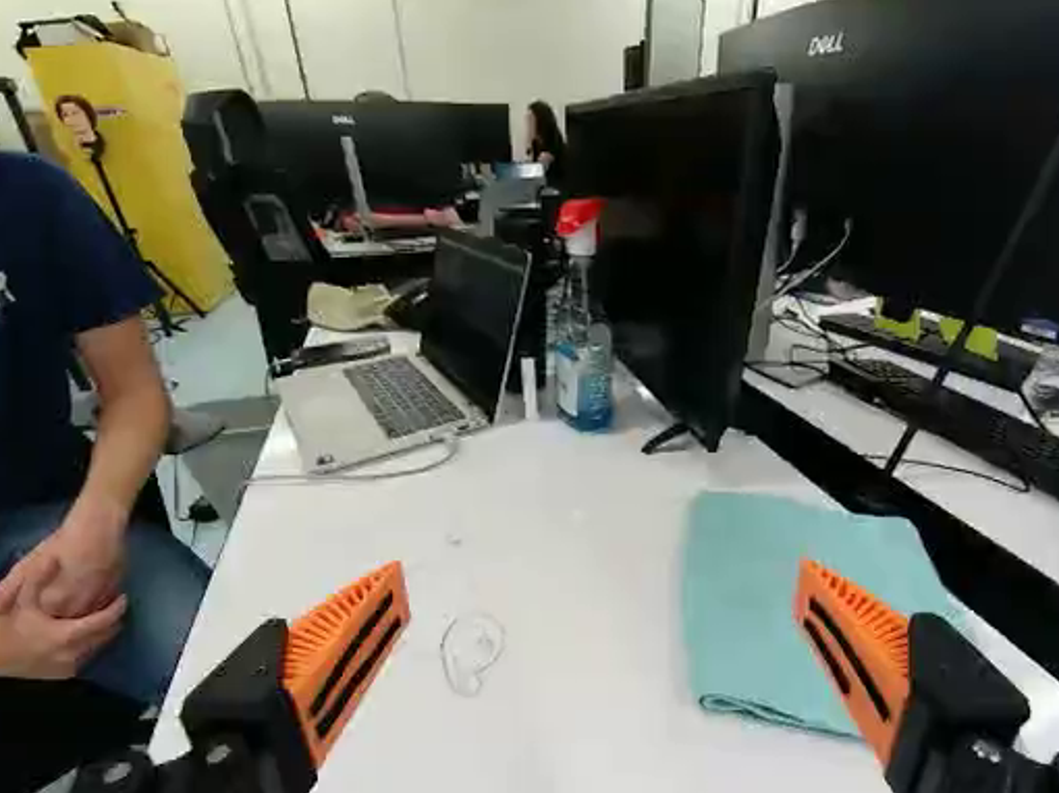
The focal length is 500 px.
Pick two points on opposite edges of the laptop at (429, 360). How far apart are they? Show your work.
Actual size ~ 34.4 cm
Endpoints: (309, 471), (528, 271)
Size in the image = sqrt((528 - 309)**2 + (471 - 271)**2) = 297 px
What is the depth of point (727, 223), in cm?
43.8
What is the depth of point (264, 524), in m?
0.490
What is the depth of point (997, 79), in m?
0.508
